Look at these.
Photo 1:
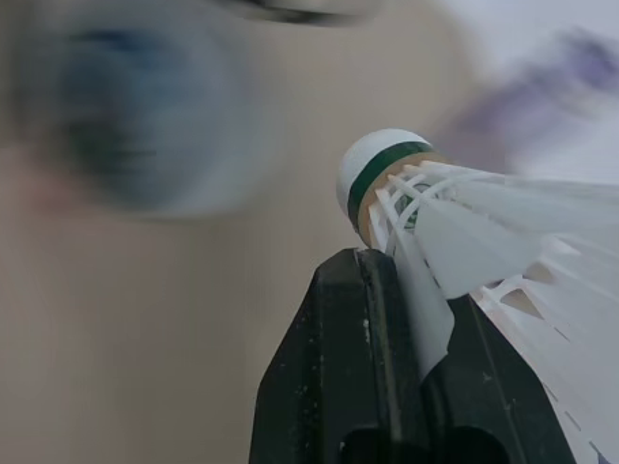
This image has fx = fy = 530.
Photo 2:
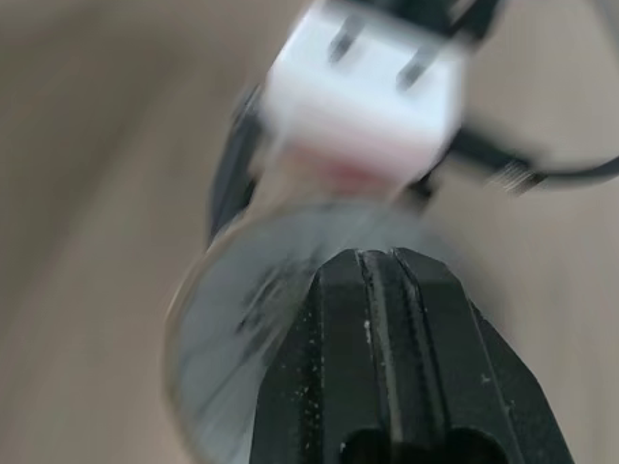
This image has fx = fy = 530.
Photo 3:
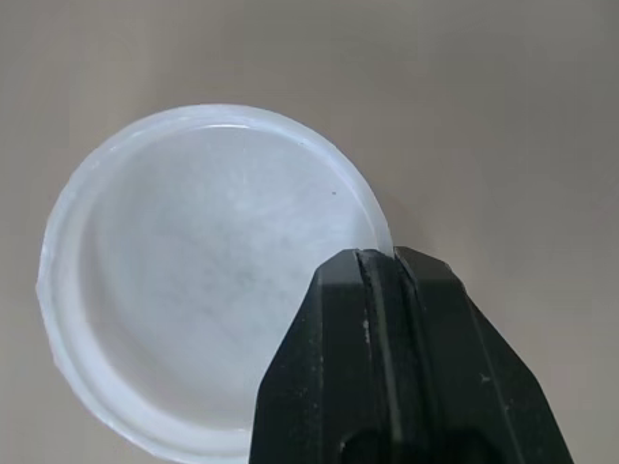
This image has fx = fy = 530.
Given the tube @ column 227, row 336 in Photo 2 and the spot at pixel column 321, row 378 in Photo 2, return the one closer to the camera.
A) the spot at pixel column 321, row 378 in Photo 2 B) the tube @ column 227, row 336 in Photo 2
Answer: A
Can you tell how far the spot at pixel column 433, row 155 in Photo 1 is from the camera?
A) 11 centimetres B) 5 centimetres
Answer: A
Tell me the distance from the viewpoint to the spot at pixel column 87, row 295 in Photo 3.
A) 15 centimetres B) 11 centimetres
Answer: B
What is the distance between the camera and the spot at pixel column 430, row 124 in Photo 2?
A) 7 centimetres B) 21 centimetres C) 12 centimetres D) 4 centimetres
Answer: C
